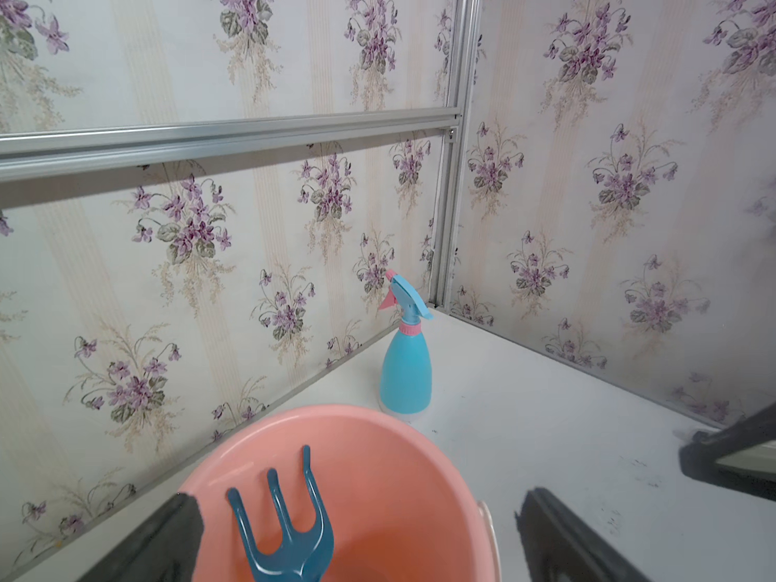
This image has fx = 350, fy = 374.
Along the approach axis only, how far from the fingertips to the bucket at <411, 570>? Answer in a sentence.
The axial distance from the jaws to the bucket at <411, 570> is 12.0 cm.
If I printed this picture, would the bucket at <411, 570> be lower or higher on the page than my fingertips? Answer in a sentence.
The bucket at <411, 570> is lower in the picture.
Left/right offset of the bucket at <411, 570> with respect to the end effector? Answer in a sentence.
For the fingers to line up with the bucket at <411, 570>, the hand should shift 4.5 cm to the right.
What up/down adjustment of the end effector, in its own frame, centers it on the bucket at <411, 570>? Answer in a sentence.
In gripper coordinates, the vertical correction needed to align with the bucket at <411, 570> is 25.4 cm down.
